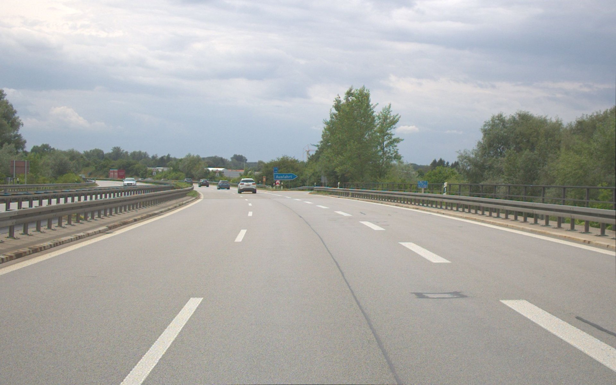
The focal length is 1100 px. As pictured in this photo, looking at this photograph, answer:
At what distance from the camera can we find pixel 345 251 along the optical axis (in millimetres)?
22574

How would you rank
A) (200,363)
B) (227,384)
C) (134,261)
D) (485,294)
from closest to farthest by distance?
(227,384) → (200,363) → (485,294) → (134,261)

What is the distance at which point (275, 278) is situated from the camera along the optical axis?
1652cm

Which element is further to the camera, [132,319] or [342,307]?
[342,307]

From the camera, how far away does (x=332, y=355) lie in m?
9.38

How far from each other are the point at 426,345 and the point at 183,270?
8579 millimetres

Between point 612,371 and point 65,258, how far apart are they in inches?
550

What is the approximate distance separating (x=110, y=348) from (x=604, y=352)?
4324 mm

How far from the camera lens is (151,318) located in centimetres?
1187

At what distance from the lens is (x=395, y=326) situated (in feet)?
36.9

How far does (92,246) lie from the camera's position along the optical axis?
24012 mm

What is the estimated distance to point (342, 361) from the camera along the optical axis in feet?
29.8

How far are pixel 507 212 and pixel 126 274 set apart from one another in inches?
889

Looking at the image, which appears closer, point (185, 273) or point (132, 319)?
point (132, 319)

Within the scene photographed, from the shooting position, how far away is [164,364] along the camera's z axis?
899 centimetres

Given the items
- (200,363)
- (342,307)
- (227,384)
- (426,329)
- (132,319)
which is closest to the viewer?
(227,384)

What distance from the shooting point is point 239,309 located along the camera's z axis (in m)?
12.7

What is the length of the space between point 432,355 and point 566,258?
444 inches

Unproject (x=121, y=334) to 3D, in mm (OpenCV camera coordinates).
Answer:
(-1794, 1409, 10676)

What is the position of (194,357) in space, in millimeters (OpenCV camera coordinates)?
(-956, 1435, 9406)

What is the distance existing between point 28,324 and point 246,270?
22.1ft

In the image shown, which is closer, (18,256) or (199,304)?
(199,304)

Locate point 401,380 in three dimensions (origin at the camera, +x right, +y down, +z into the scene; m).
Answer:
(0.72, 1.44, 8.33)
